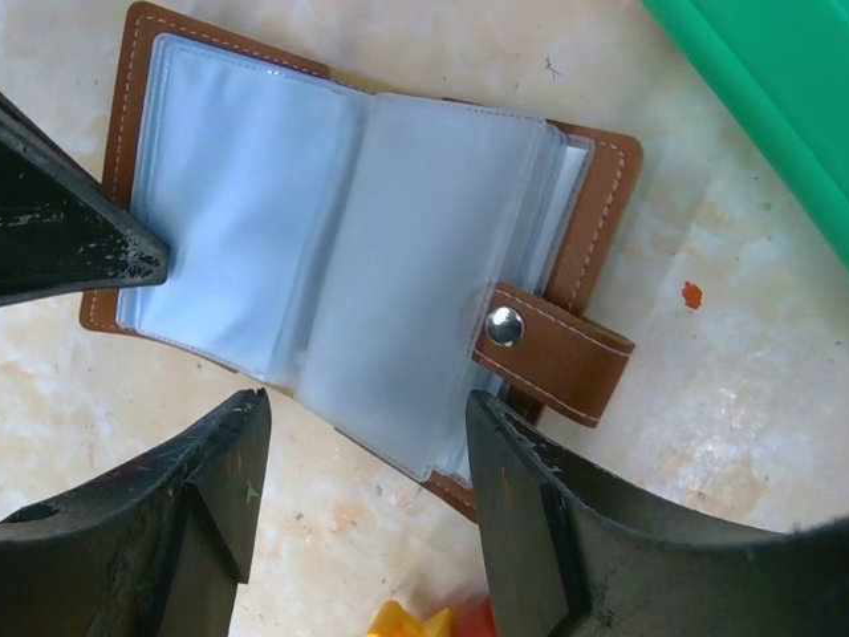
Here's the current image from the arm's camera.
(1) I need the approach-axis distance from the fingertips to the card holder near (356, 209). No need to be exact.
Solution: approx. 5 cm
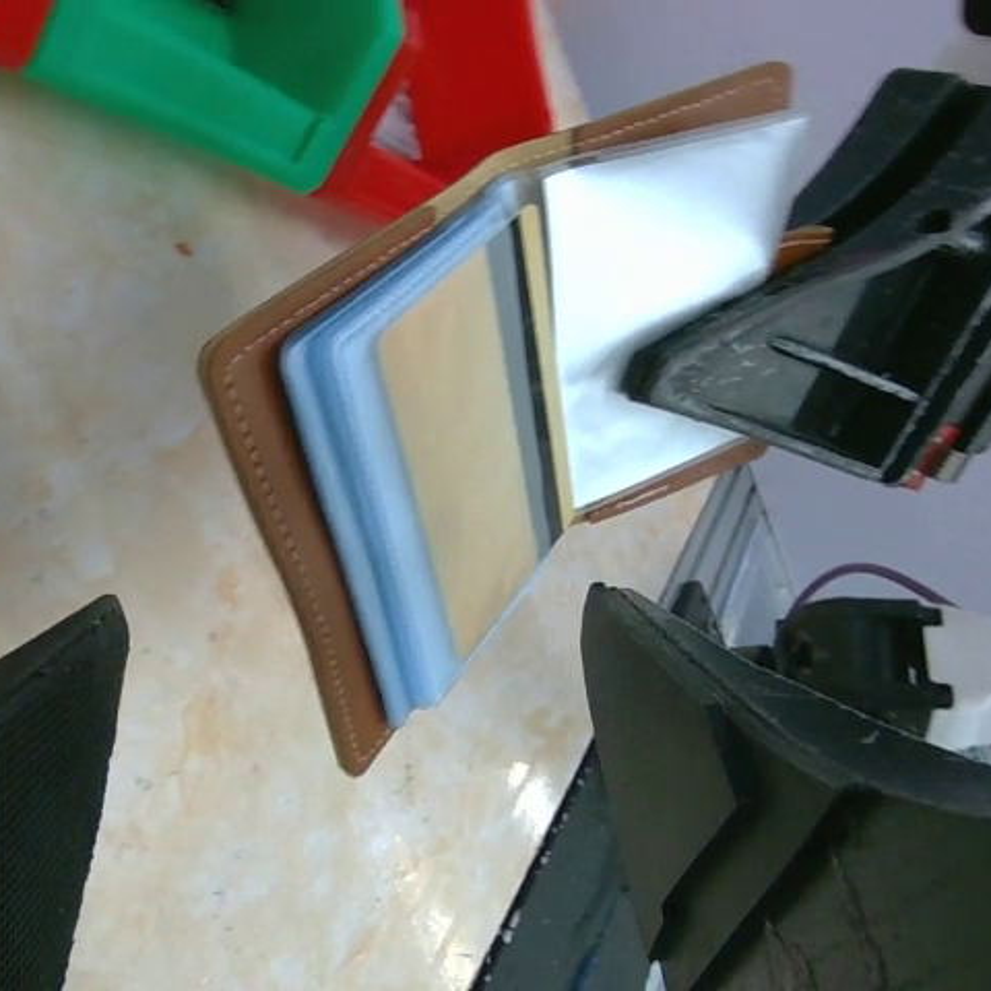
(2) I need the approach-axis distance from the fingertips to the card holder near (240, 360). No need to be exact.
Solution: approx. 2 cm
